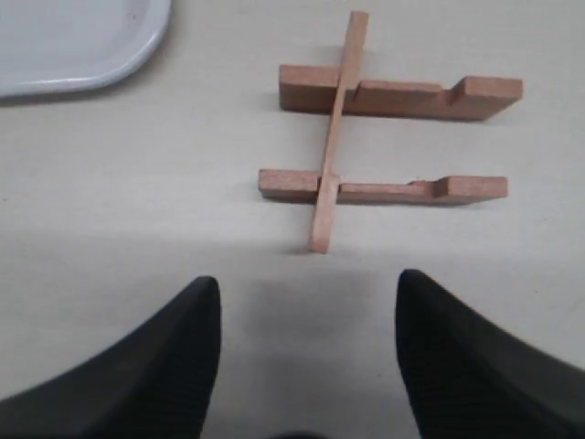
Looking at the lattice puzzle at pixel (329, 183) and the tray at pixel (74, 37), the one further back is the tray.
The depth of the spot at (228, 283) is 16 centimeters.
Measured point to point, the lattice puzzle at pixel (329, 183) and the spot at (69, 288) are 10 centimeters apart.
In camera coordinates, the spot at (97, 387) has a depth of 7 centimeters.
From the lens, the spot at (523, 347) is about 8 centimeters away.
In this image, the depth of the spot at (526, 391) is roughly 6 centimeters.
The picture puts the spot at (278, 356) at a depth of 15 centimeters.
